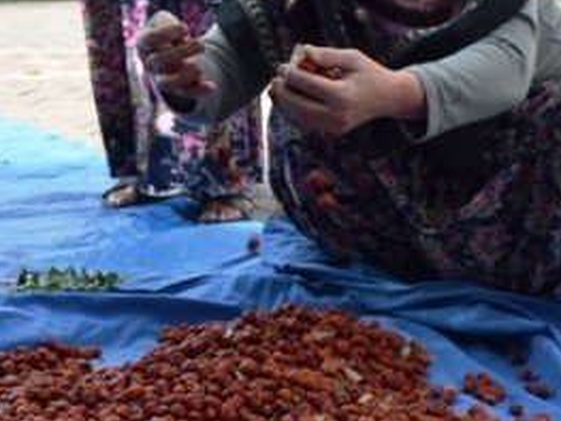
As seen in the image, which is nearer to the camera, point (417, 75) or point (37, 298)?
point (417, 75)

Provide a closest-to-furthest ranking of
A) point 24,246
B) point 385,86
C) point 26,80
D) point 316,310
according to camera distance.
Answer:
point 385,86 → point 316,310 → point 24,246 → point 26,80

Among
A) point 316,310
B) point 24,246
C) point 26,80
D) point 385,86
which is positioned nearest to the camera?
point 385,86

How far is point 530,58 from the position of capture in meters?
2.71

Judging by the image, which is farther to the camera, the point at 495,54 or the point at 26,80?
the point at 26,80

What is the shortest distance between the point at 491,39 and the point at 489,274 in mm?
616

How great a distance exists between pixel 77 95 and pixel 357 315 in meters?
4.49

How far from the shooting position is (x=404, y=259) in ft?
10.6

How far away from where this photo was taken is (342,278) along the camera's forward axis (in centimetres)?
320

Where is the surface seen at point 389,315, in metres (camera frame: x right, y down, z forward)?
(0.26, 0.25, 3.04)

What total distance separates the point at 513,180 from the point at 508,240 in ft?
0.51

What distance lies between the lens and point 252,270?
3401 millimetres

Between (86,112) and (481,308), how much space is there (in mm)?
4040

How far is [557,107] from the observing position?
9.27 feet

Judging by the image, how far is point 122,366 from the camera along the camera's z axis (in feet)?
9.08

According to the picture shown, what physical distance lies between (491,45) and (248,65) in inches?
25.9

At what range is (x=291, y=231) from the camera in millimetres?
3582

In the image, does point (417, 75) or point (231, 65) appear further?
point (231, 65)

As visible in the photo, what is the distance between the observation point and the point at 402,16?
2.86 m

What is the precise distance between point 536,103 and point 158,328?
3.34ft

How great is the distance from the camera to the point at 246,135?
14.3ft

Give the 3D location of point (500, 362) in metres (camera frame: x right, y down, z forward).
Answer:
(0.49, 0.34, 2.82)

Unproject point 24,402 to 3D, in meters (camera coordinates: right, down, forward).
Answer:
(-0.48, 0.36, 2.50)
